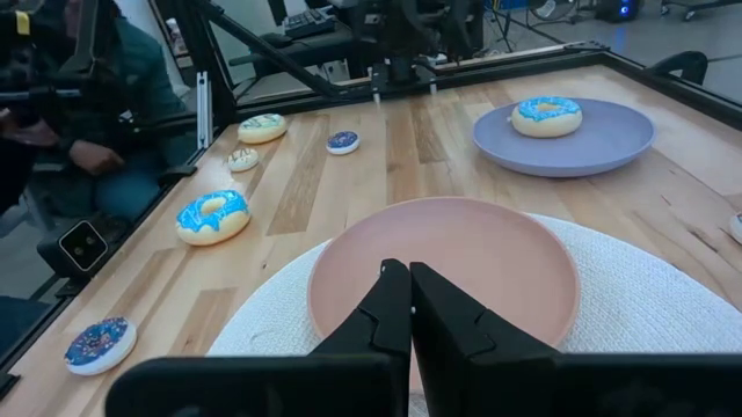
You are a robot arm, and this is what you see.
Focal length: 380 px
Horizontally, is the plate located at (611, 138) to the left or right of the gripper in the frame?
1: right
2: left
1
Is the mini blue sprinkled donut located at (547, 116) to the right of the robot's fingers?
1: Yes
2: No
1
